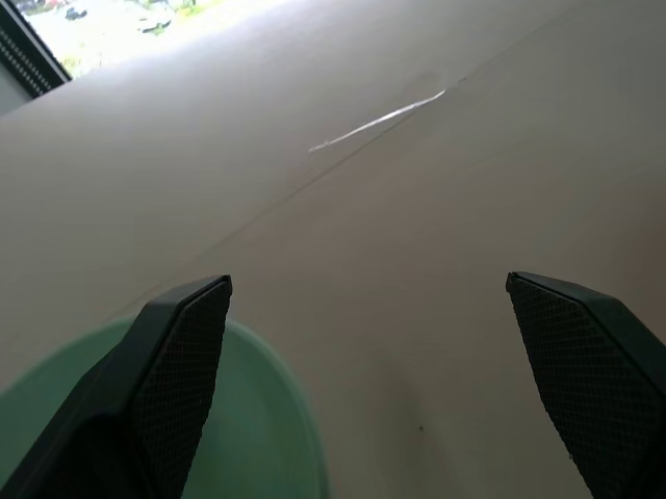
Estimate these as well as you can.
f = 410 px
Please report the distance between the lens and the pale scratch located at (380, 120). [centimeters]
28.5
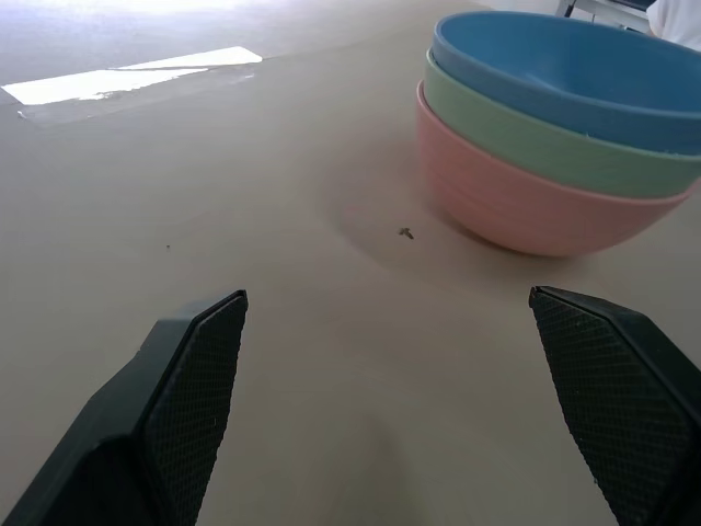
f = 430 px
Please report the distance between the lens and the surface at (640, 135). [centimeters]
14.6
